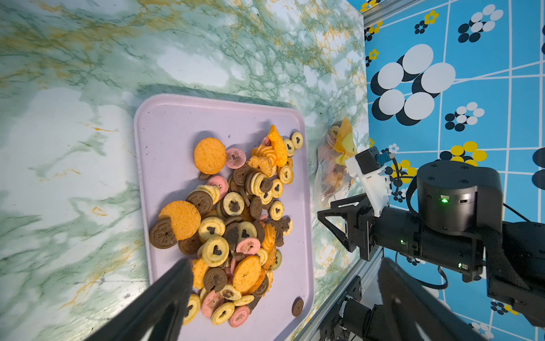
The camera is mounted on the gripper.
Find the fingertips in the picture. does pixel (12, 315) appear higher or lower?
Pixel (12, 315) is lower in the picture.

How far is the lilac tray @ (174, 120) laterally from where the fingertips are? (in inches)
Best guess: 4.9 in to the left.

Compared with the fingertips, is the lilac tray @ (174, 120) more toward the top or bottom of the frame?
The lilac tray @ (174, 120) is closer to the top edge than the fingertips.

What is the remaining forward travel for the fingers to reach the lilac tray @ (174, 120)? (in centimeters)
Estimated 15.7 cm.

